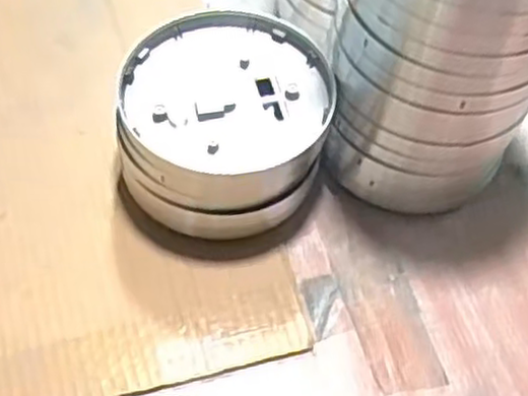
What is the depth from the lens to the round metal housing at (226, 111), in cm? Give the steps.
Opposite edges: (116, 107), (335, 107)
True span across the view ≈ 14.6 cm
Span in pixels = 335 - 116 = 219 px
Focal length ≈ 740 px
Distance = focal length × true span / span in pixels = 740 × 14.6 / 219 = 49.3 cm
